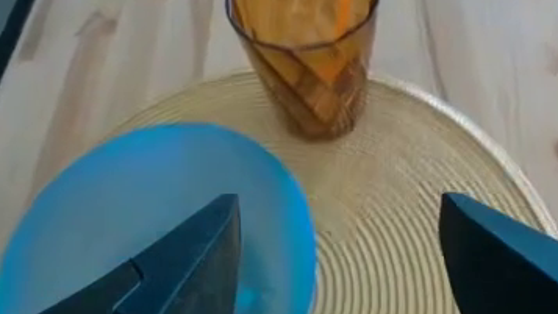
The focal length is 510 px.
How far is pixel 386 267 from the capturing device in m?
0.311

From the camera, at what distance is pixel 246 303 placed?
313 millimetres

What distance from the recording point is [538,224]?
1.003ft

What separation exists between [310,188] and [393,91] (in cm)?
9.9

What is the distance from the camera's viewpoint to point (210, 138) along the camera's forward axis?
0.307m

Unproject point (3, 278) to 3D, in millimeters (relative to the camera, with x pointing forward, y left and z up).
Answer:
(279, 146, -64)

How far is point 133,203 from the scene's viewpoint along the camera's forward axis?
1.076 ft

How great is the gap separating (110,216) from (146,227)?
0.082ft

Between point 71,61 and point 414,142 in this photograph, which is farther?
point 71,61

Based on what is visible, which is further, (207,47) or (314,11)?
(207,47)

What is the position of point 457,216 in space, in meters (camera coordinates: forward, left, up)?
(0.097, -0.034, -0.011)

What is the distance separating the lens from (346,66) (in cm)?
28.7

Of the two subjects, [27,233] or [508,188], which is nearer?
[27,233]

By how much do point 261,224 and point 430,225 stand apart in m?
0.106

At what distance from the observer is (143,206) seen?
332 millimetres

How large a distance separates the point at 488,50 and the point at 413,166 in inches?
4.73

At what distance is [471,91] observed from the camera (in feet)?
1.204
